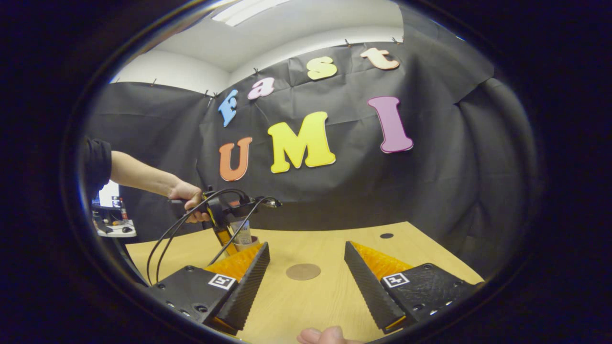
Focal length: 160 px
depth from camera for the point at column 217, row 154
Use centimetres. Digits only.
105.7
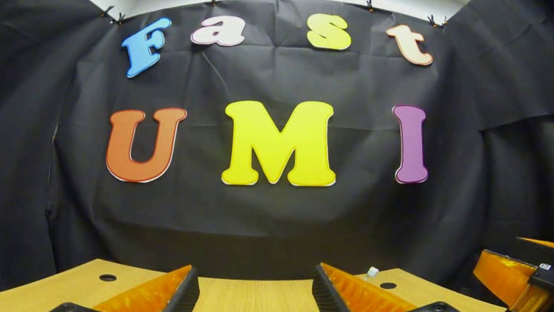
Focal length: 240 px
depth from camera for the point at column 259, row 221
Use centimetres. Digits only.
40.9
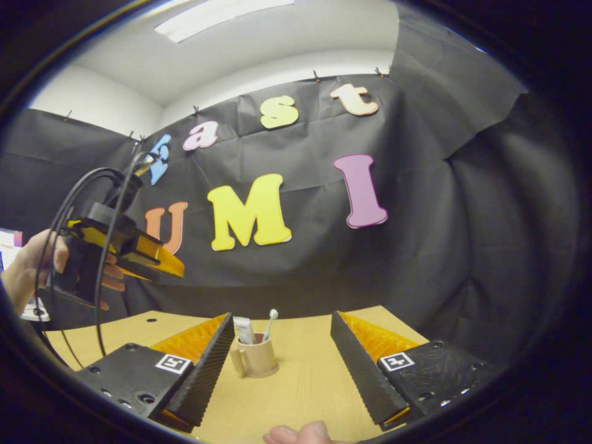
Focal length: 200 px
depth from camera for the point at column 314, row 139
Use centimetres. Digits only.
80.2
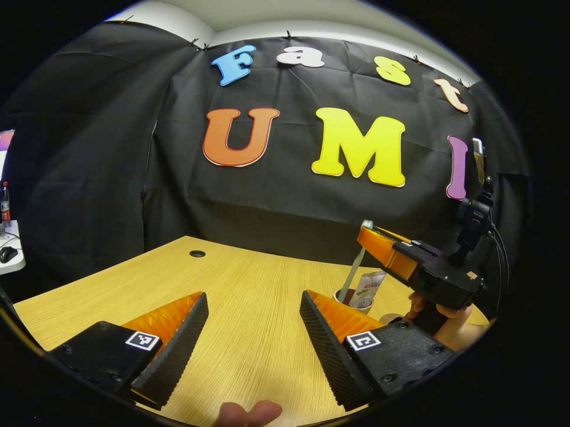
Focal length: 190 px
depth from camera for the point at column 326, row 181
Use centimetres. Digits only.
61.1
